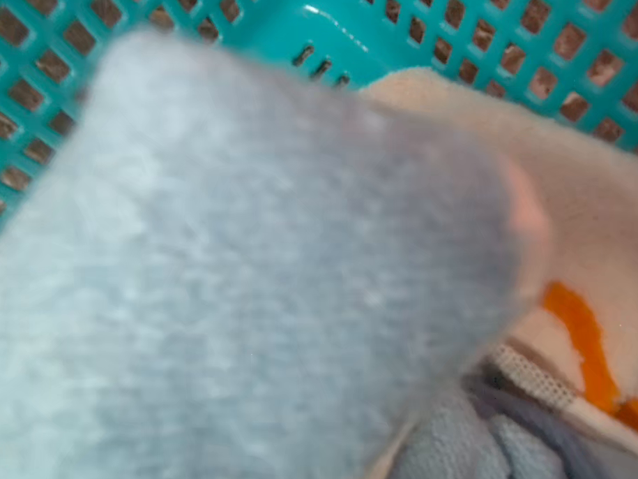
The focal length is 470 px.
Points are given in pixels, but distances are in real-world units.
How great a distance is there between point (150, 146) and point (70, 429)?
0.035 metres

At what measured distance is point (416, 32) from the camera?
15.4cm

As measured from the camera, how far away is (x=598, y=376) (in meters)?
0.095

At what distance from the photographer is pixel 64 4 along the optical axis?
5.29 inches

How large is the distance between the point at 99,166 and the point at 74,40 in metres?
0.114

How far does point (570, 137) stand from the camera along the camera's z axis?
0.109 metres

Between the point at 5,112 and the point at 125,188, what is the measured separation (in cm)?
11.1

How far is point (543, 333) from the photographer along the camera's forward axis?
0.327 ft

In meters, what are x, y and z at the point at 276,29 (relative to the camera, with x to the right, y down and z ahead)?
(-0.015, -0.070, 0.174)

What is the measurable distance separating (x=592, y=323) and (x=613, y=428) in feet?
0.066

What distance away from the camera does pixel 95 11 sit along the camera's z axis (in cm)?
15.0

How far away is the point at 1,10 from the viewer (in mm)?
138

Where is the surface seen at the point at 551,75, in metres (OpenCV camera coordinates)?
(0.064, -0.041, 0.129)

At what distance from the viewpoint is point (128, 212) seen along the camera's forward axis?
0.057 m

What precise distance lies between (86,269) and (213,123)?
2.3 cm

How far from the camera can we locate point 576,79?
0.379 feet

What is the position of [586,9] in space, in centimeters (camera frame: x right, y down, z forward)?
(5.9, -4.7, 10.4)
